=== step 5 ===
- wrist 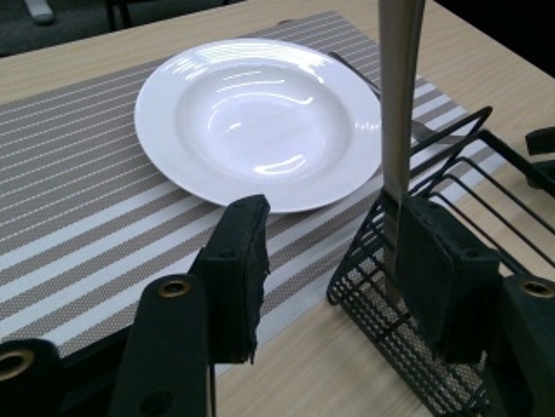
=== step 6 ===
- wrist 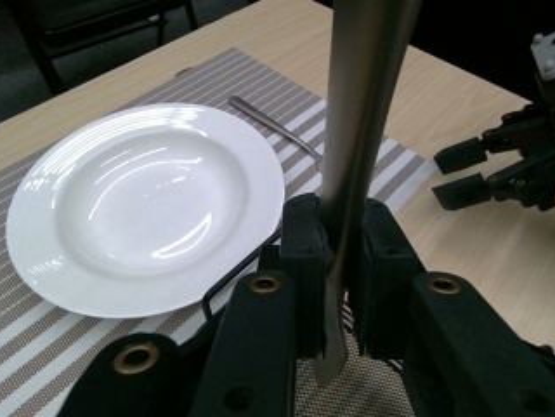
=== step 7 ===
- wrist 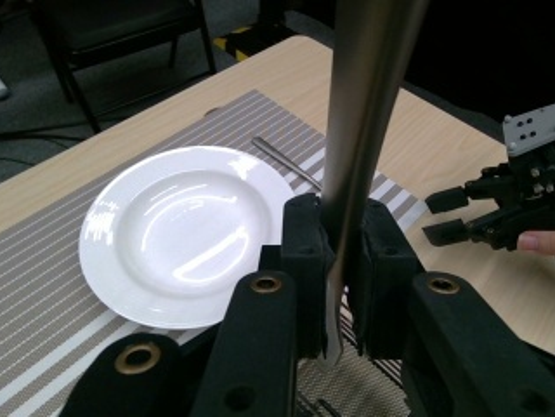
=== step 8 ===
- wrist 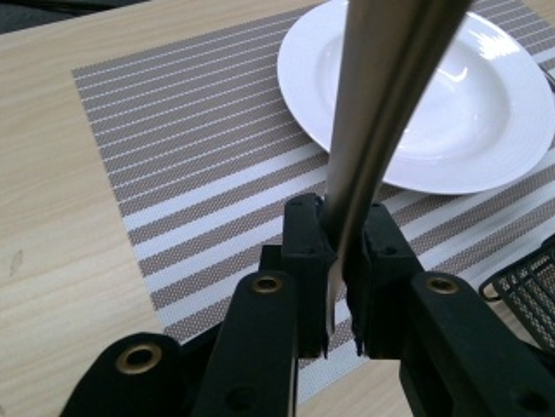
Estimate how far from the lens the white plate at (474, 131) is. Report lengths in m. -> Around 0.28 meters.
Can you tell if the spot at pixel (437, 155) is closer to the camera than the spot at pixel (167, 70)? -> yes
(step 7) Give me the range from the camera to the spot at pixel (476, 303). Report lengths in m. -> The spot at pixel (476, 303) sits about 0.06 meters away.
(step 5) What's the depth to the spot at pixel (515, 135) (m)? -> I'd say 0.39 meters.
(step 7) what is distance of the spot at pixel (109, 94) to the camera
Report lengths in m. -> I'd estimate 1.51 meters.
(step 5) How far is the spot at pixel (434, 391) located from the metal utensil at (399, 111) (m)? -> Looks like 0.19 meters.
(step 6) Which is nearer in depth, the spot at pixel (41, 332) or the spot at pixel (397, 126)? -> The nearer one is the spot at pixel (41, 332).
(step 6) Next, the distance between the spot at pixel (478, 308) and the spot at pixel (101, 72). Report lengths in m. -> Approximately 1.68 meters.
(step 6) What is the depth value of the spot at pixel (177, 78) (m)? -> The depth is 0.45 meters.
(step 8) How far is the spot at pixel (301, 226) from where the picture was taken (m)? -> That's 0.09 meters.
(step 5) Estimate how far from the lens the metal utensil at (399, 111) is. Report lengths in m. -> It's 0.12 meters away.
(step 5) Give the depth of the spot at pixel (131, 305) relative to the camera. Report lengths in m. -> Estimated at 0.25 meters.
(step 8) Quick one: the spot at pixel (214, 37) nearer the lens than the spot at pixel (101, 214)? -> no
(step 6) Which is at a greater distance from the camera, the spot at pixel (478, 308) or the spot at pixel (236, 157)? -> The spot at pixel (236, 157) is the farther one.
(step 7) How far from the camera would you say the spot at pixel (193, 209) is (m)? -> Roughly 0.42 meters from the viewpoint.
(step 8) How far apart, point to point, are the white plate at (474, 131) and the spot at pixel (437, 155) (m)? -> That's roughly 0.04 meters.
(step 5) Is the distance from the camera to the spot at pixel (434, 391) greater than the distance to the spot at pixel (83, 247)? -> no
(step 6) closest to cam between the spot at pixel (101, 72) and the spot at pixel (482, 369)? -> the spot at pixel (482, 369)
